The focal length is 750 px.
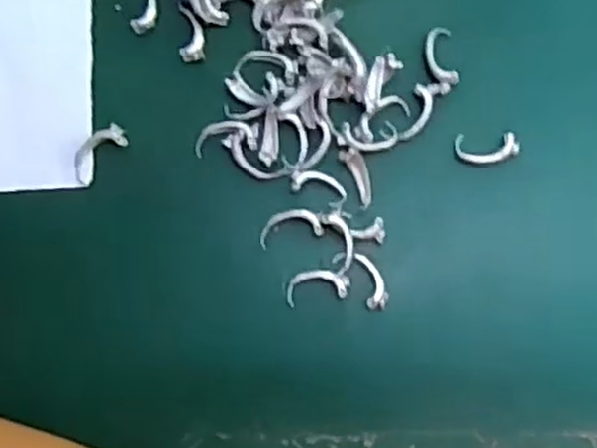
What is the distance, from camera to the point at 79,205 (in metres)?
0.27

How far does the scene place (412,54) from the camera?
266 mm

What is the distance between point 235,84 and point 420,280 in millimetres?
94

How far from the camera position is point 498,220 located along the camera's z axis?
25.9 cm

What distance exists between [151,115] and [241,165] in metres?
0.04

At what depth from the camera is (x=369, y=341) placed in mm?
258

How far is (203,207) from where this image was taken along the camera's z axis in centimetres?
26.5

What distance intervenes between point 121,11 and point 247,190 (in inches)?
3.16

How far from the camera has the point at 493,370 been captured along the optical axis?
0.837ft

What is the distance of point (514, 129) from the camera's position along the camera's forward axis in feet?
0.86

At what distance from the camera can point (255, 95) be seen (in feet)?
0.87

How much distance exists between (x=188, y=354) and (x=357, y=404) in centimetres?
6.1

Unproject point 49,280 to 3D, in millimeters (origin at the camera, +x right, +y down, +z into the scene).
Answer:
(-88, 20, 264)

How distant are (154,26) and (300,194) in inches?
3.15

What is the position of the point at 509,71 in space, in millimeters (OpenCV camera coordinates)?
(74, -53, 264)

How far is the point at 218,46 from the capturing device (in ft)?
0.88

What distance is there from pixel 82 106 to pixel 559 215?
0.17 metres

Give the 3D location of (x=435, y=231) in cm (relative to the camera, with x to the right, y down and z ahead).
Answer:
(4.7, 0.3, 26.0)
